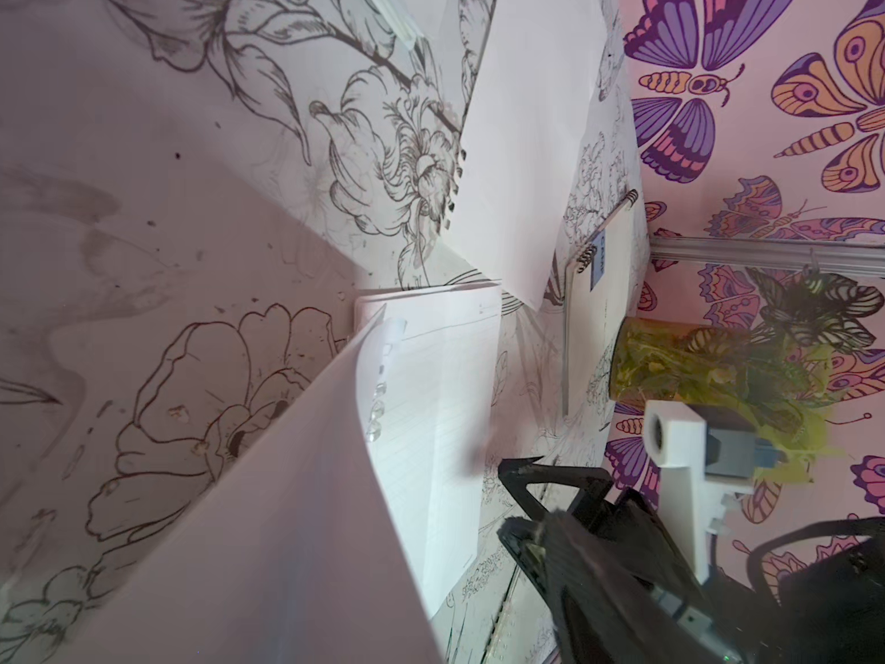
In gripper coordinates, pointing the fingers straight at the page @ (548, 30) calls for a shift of 3.9 inches right and 5.2 inches up.
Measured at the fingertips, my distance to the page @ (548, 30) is 12.2 inches.
